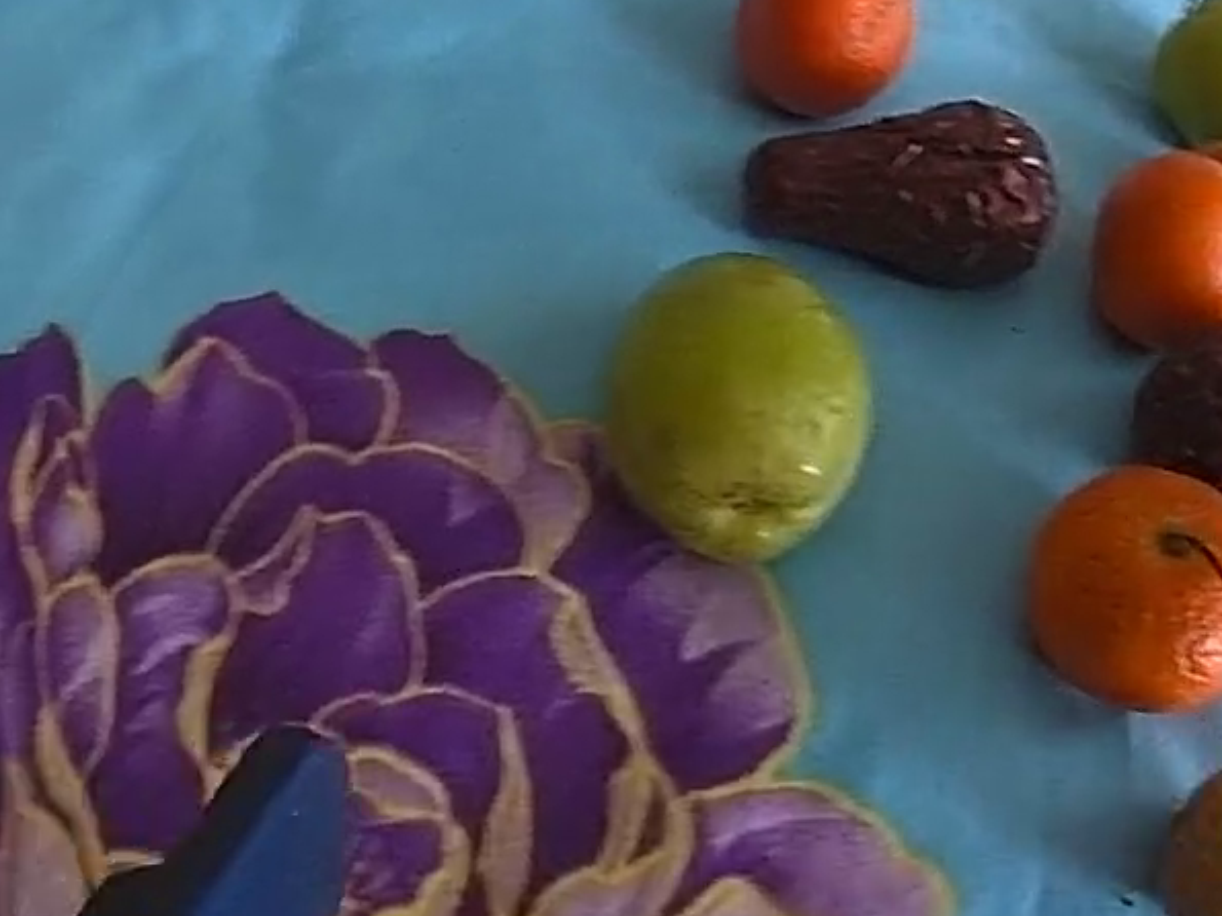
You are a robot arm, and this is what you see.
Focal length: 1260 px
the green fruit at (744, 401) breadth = 4 centimetres
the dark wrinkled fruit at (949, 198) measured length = 6 centimetres
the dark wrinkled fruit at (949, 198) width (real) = 3 centimetres
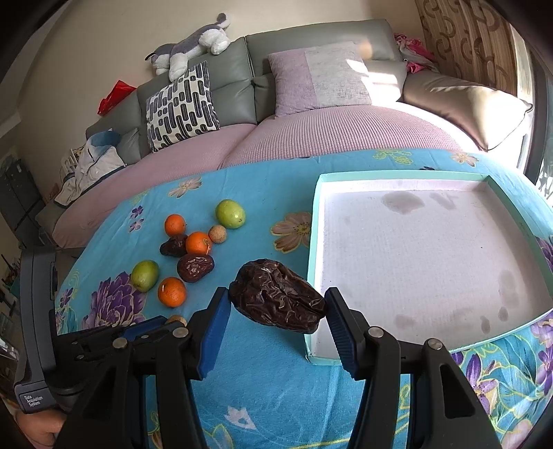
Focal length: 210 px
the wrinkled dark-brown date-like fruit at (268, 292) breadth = 3 centimetres
